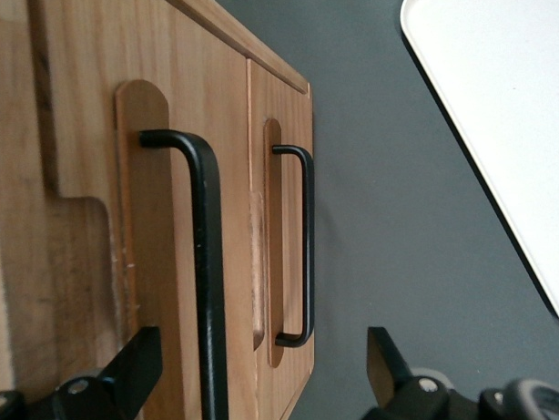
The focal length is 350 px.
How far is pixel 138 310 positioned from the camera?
0.481 feet

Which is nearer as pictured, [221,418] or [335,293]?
[221,418]

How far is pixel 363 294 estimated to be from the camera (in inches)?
15.93

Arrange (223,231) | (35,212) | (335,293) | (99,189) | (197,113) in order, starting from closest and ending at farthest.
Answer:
1. (35,212)
2. (99,189)
3. (197,113)
4. (223,231)
5. (335,293)

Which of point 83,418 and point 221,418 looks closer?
point 83,418

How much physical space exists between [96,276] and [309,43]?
0.350 m

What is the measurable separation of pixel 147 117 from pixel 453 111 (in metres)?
0.308

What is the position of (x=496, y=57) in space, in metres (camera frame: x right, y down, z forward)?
(0.205, -0.144, 0.328)

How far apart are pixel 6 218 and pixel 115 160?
45mm

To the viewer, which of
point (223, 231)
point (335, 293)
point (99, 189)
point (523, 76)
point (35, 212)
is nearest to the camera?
point (35, 212)

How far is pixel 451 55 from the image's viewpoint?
13.44 inches

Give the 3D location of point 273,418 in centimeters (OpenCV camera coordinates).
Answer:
(-0.5, 18.7, 31.0)

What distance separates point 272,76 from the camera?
288mm

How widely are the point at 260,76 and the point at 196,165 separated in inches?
6.07

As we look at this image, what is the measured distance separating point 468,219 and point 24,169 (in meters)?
0.368

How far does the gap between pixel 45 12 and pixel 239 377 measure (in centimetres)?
23.0

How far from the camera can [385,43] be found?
0.362m

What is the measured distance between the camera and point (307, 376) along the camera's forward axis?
0.413 meters

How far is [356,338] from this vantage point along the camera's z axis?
0.414 metres

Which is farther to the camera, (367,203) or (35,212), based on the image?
(367,203)

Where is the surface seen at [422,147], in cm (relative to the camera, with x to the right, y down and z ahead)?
(14.9, -6.5, 36.2)

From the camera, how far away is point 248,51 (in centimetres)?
24.1

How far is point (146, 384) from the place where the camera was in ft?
0.409
